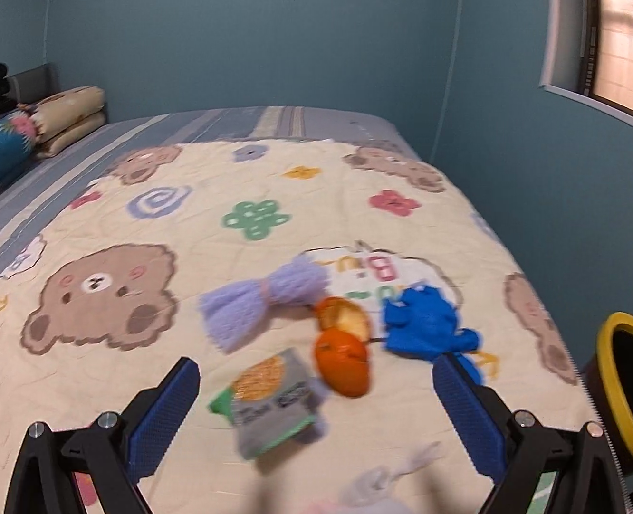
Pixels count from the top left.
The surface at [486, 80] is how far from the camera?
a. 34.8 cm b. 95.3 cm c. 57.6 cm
b

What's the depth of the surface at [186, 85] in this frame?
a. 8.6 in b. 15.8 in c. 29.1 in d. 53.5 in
d

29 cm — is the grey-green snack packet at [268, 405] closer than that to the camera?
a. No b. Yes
b

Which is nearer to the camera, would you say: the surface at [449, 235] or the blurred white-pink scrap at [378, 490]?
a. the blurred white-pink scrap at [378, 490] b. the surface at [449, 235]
a

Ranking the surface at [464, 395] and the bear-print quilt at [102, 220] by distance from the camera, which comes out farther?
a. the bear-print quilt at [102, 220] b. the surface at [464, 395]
a

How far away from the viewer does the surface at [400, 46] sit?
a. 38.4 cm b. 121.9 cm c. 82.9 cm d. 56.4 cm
b

